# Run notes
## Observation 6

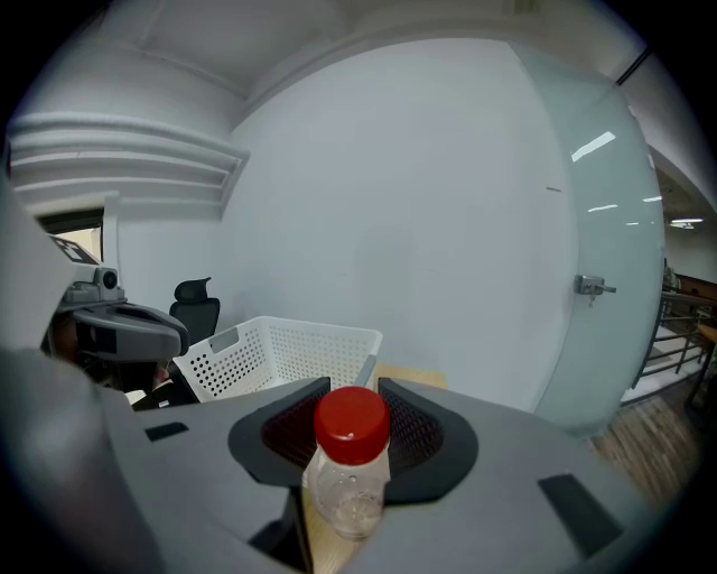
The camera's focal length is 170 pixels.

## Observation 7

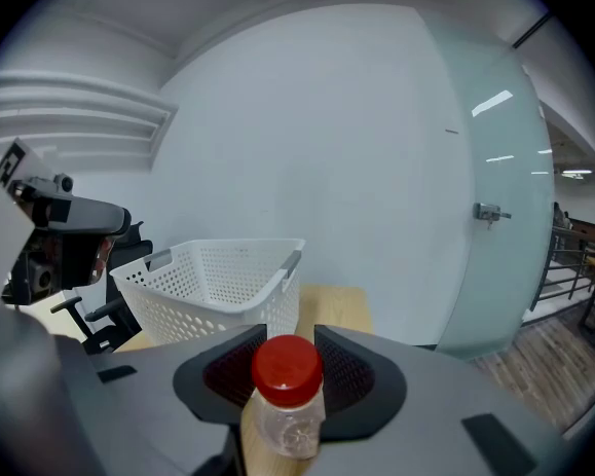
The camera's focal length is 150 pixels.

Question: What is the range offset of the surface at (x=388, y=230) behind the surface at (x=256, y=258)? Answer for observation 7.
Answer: ~359 mm

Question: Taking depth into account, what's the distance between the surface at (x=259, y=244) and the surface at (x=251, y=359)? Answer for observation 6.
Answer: ~975 mm

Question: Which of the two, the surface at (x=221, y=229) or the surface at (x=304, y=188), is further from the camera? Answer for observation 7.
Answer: the surface at (x=221, y=229)

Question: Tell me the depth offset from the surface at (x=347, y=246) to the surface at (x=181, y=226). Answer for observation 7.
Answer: ~316 mm

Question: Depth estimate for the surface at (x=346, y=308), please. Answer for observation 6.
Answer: ~929 mm

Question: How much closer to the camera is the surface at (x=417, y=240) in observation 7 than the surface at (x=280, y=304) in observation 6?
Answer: 433 mm

